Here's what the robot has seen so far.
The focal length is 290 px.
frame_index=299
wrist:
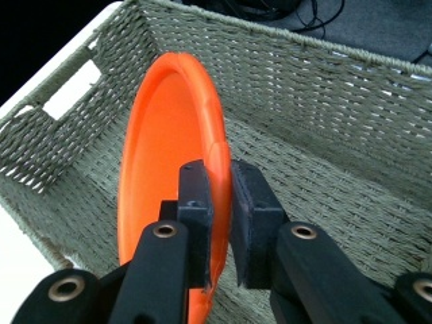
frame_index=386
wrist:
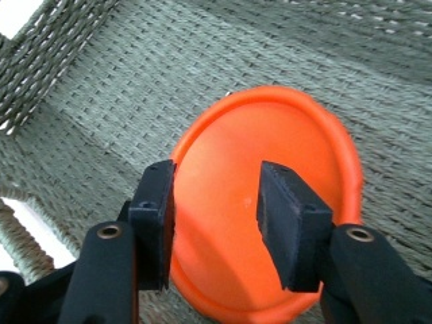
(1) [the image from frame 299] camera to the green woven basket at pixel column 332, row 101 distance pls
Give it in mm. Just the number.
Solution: 283
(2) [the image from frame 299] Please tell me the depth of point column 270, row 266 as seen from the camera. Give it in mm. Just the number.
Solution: 76
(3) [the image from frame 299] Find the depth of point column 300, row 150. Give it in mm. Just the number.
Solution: 329
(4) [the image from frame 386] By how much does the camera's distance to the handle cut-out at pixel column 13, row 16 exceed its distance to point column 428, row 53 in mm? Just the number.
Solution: 172
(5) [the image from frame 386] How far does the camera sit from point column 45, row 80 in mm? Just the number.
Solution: 303
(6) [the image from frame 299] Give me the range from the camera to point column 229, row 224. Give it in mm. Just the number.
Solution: 91
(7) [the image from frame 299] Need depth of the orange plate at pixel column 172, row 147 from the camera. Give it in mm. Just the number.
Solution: 199
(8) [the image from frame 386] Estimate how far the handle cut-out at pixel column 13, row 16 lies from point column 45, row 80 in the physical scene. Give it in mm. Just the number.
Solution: 187
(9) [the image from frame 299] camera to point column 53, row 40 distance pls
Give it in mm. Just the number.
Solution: 741
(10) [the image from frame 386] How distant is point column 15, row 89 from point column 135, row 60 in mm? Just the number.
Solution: 128
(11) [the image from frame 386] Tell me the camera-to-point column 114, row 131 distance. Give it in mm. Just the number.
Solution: 277
